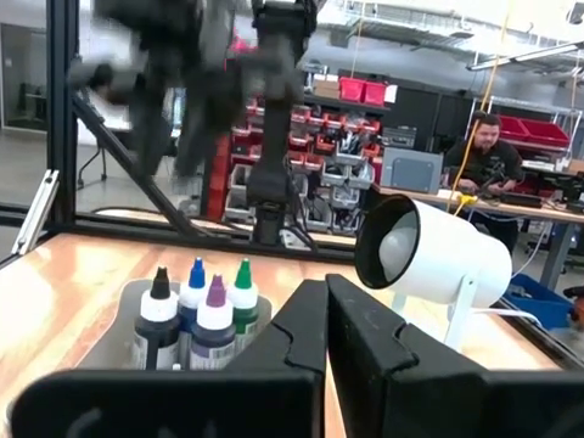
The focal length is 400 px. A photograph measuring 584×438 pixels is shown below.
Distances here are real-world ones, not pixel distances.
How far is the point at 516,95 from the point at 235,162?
4.145 metres

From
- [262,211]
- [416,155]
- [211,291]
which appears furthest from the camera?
[416,155]

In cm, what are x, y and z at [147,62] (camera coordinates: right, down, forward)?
(-9.9, -10.7, 26.8)

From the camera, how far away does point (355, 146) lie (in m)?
2.258

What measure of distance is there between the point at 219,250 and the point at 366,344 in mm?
653

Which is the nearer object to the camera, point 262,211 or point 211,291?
point 211,291

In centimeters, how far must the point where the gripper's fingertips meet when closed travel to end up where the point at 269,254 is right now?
61.0

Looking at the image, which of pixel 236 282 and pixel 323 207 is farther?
pixel 323 207

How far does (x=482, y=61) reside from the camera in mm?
4693

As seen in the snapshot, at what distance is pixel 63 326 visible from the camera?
0.415 meters

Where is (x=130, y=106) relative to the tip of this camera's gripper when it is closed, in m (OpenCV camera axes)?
(-0.124, -0.099, 0.169)

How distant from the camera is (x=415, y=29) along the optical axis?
15.079ft

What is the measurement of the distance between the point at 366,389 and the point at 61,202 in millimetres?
720

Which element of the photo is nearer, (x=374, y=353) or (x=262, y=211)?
(x=374, y=353)

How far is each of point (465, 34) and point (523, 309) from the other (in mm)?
3491

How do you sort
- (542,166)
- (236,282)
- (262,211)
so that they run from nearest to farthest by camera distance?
(236,282) → (262,211) → (542,166)

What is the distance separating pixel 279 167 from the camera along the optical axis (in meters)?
0.667

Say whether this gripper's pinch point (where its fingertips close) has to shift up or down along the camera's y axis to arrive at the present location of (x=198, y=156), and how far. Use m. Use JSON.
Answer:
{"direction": "up", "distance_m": 0.061}

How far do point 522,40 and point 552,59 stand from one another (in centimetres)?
59.4

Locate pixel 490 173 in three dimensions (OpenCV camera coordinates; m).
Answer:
(1.441, -0.330, 2.865)

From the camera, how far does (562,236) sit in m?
2.789

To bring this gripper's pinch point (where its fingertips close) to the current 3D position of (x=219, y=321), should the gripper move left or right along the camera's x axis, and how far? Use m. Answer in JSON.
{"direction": "left", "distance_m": 0.063}

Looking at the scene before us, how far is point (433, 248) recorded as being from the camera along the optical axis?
39.4 centimetres

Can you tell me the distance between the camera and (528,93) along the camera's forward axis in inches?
192.12

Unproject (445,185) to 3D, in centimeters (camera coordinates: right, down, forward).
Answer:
(97.7, -21.2, 251.5)

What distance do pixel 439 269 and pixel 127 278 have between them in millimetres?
409

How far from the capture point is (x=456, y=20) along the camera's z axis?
14.741ft
